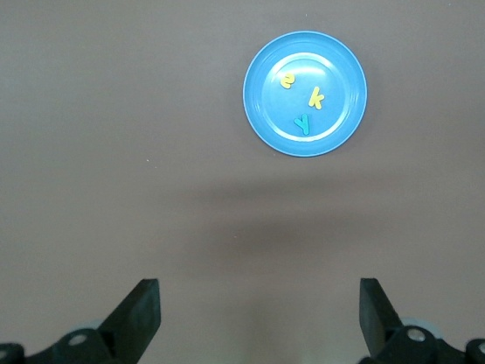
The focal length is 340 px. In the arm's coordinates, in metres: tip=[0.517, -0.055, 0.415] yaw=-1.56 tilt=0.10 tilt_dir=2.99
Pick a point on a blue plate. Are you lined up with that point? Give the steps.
Blue plate: at (306, 86)
Where the gripper would land: (280, 149)
Offset right in the picture ~ 0.044 m
Offset up in the picture ~ 0.101 m
Picture right, in the arm's axes = (cos(yaw), sin(yaw)) = (cos(-1.56), sin(-1.56)) = (0.011, -1.000)
Picture up, in the arm's axes = (-sin(yaw), cos(yaw)) = (1.000, 0.011)
Move = offset right * picture right + offset up * picture up = 0.044 * (0.011, -1.000) + 0.101 * (1.000, 0.011) = (0.101, -0.043) m
Target = tip + move = (0.517, -0.055) + (0.101, -0.043) = (0.618, -0.098) m
Distance to move = sqrt(0.101**2 + (-0.043)**2) = 0.110 m
Lined up (within 0.02 m)? 0.110 >= 0.02, so no
